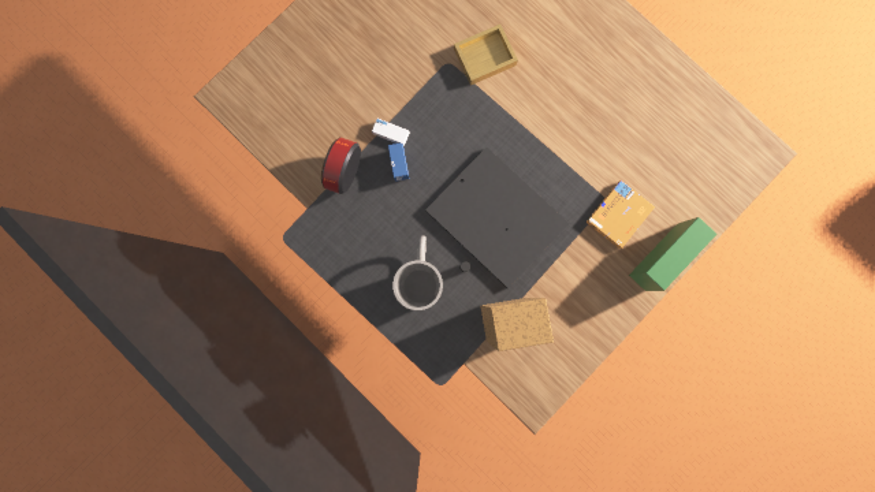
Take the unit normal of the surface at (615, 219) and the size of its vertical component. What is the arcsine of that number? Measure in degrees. 90
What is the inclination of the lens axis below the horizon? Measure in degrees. 84
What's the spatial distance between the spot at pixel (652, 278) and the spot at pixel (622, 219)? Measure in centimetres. 11
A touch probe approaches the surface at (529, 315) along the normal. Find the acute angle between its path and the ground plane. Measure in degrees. 90
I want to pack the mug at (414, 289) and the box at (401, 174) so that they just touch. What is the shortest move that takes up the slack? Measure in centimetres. 11
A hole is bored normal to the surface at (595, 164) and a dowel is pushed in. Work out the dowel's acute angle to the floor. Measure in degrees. 90
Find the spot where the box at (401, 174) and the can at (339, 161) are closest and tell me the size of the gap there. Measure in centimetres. 4
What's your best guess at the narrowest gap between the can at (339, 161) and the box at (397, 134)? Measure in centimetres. 4
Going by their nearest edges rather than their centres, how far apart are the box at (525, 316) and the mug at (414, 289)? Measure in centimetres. 7
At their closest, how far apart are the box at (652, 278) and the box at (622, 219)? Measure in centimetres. 4
